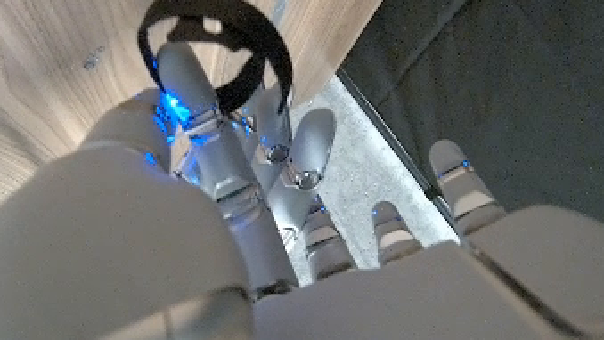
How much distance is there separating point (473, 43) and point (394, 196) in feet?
1.197

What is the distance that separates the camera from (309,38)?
0.604 metres

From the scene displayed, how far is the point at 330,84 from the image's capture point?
0.949m

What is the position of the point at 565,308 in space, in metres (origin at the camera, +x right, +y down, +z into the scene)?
(0.039, 0.019, 0.062)

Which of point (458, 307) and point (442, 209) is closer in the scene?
point (458, 307)

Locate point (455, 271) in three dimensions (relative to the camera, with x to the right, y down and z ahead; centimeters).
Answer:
(2.6, 1.6, 7.0)

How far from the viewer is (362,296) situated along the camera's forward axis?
70 millimetres

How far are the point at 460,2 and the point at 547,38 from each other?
13.4cm

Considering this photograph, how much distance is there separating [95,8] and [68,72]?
6.6 cm

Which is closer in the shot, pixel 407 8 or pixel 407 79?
pixel 407 8

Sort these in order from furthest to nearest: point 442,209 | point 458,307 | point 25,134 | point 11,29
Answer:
point 442,209, point 25,134, point 11,29, point 458,307

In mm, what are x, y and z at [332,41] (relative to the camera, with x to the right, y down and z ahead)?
(50, -203, 692)

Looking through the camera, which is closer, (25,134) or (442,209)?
(25,134)

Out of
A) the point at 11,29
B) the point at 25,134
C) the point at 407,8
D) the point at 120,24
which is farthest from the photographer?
the point at 407,8

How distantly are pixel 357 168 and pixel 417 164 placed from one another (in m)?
0.131

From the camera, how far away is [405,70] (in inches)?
30.77

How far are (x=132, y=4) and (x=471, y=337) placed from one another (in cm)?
31.9

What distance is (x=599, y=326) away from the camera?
58mm

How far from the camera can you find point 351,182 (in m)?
0.897

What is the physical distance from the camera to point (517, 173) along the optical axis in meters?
0.693

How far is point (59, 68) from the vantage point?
304mm

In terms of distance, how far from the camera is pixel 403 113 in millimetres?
843

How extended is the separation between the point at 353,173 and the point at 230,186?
79.4 cm
